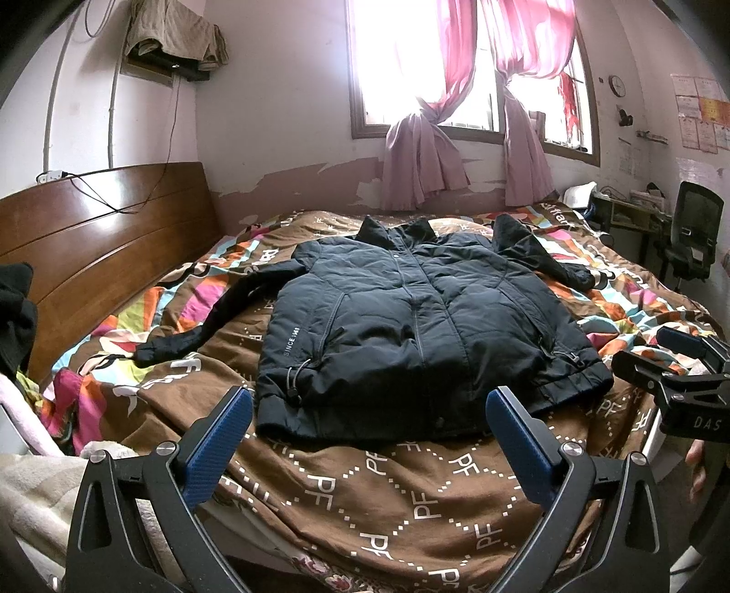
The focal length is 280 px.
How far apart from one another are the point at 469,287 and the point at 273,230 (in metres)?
0.931

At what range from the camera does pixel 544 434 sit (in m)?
0.071

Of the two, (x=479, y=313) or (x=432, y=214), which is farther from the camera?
(x=432, y=214)

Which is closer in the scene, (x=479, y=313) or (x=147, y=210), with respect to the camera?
(x=479, y=313)

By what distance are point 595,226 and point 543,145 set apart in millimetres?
604

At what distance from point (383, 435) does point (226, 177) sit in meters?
1.654

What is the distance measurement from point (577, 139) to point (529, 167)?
0.653 m

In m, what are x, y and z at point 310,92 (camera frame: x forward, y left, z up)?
(1.181, 0.311, 1.167)

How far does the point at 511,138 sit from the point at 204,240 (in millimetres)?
1808

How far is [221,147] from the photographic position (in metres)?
1.284

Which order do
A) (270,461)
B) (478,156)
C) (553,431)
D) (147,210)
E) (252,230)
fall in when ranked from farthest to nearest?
(478,156), (252,230), (147,210), (553,431), (270,461)

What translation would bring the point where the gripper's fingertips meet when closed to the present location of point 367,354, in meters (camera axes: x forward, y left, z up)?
(0.187, -0.001, -0.021)

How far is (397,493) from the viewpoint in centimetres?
22.3

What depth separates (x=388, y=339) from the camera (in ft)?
1.211

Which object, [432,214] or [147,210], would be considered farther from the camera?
[432,214]

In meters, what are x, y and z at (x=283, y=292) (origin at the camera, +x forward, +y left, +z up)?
(0.454, 0.141, 0.022)

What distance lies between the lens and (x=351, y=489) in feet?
0.687

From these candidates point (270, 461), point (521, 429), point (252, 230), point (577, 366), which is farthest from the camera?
point (252, 230)

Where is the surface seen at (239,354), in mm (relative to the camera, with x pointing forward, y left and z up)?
(382, 191, -73)

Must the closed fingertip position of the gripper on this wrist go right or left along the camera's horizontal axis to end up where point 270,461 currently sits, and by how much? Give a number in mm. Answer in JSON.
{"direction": "left", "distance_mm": 84}

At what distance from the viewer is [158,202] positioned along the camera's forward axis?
875mm

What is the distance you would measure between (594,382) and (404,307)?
1.037ft

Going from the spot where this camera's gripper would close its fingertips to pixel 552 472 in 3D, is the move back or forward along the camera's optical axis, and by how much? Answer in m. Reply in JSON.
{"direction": "back", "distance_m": 0.074}

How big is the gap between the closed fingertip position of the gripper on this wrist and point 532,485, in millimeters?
88

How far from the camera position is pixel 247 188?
4.651ft

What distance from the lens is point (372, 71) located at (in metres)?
1.134

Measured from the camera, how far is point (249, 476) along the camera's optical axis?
181 millimetres
